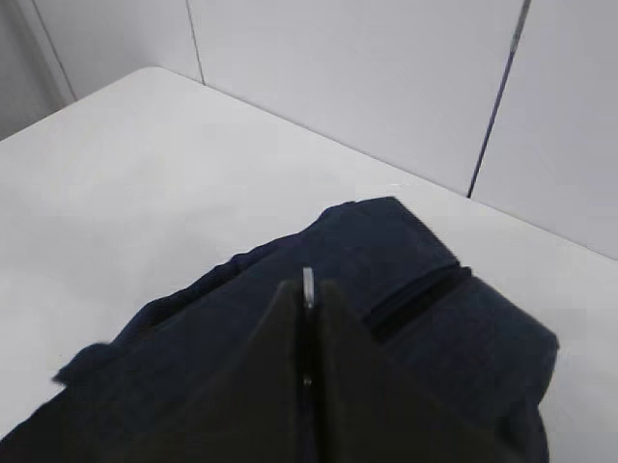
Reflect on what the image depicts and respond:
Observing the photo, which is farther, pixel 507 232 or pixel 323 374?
pixel 507 232

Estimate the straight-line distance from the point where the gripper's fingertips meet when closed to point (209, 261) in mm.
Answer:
353

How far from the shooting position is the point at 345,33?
472 millimetres

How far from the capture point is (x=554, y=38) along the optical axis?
35.0cm

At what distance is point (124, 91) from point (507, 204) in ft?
1.812

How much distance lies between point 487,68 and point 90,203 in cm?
42.7

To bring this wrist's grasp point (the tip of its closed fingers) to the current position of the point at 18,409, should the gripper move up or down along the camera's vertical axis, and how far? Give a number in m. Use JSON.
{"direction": "down", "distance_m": 0.123}

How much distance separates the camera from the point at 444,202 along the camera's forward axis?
49.9 centimetres

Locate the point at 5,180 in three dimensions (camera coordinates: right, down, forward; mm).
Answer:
(-361, -39, 564)

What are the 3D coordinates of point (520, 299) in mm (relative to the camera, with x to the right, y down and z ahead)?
(181, 74, 411)

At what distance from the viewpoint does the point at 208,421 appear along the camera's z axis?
0.065 metres

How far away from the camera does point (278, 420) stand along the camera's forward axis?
0.066 metres

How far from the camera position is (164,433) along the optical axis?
0.205 ft

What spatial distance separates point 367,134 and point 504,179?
0.157 meters

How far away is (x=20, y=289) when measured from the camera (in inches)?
17.50

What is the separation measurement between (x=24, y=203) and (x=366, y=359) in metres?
0.558

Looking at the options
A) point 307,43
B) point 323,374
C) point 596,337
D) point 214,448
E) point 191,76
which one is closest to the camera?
point 214,448

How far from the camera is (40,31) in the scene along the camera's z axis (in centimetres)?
89.8

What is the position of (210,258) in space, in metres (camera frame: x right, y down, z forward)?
(-0.098, 0.044, 0.463)

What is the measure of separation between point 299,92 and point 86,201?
0.898 feet

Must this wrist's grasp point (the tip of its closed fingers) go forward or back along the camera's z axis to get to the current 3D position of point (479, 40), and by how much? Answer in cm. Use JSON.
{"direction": "forward", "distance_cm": 26.7}

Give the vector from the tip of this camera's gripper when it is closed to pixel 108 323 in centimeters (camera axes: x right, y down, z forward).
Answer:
(-17.4, 7.0, 29.3)

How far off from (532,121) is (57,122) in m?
0.589

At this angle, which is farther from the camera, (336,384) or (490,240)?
(490,240)

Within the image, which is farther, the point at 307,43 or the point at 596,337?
the point at 307,43

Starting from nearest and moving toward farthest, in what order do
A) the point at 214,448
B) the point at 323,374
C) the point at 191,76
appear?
the point at 214,448 → the point at 323,374 → the point at 191,76

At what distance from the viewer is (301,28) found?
504 mm
